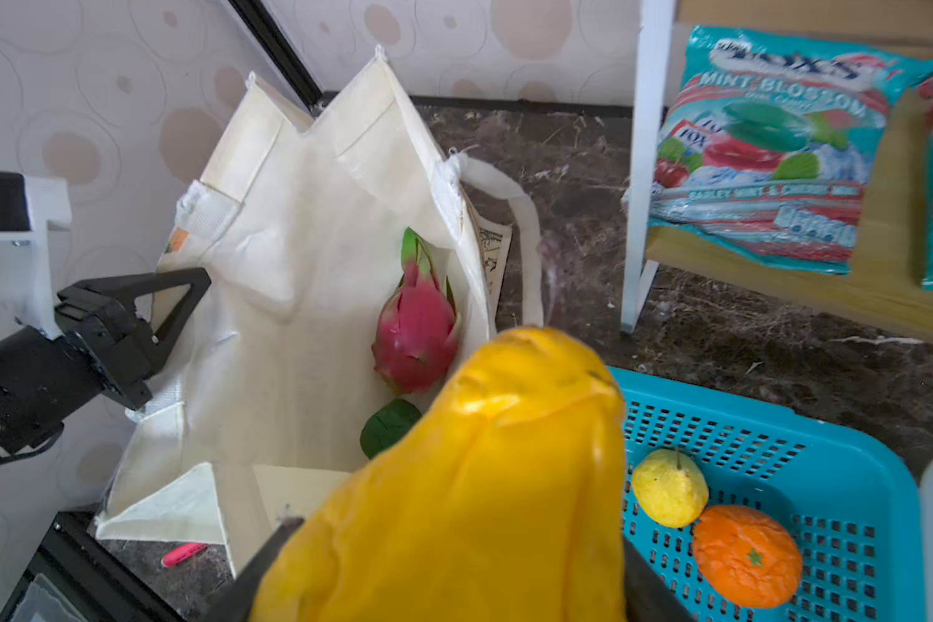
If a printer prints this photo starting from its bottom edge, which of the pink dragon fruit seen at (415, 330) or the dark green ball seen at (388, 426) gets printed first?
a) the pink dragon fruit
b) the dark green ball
b
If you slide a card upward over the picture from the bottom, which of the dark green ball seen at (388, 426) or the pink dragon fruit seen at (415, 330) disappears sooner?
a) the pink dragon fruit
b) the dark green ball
b
